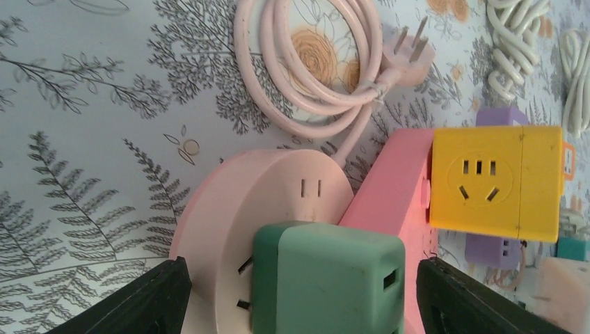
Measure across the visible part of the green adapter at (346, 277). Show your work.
Real size: about 4.9 cm
Edge pixels: (252, 277), (403, 277)
Apparent size = 403 - 252 = 151 px
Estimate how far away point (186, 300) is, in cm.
9.6
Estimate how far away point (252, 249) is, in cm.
10.4
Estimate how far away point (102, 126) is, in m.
0.121
